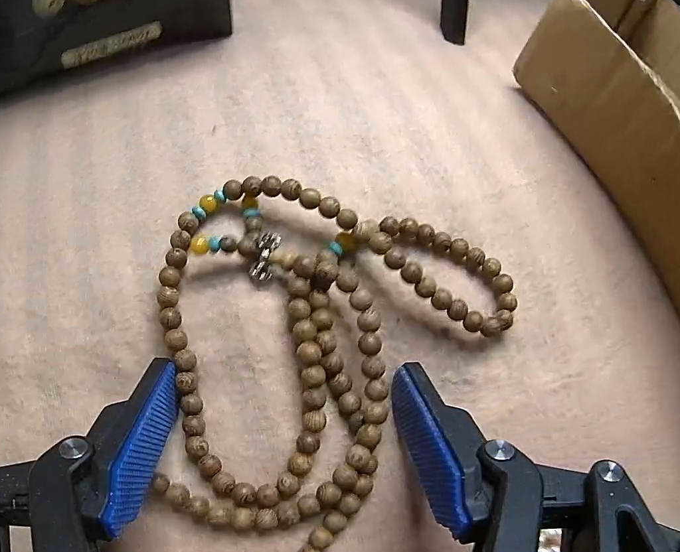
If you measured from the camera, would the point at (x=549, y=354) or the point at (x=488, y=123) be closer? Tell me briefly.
Should be the point at (x=549, y=354).

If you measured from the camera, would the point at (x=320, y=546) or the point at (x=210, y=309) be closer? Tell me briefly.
Should be the point at (x=320, y=546).

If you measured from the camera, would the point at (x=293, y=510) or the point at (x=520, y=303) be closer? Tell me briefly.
Should be the point at (x=293, y=510).

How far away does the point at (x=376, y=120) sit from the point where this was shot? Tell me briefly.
Estimated at 15 centimeters.

